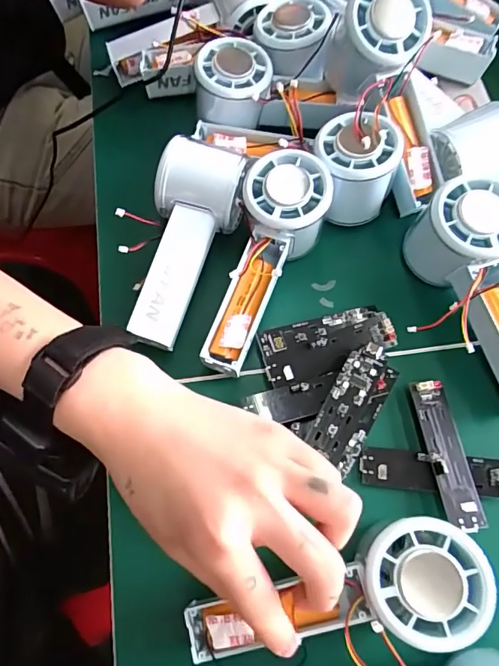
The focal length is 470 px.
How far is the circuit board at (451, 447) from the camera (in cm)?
29.7
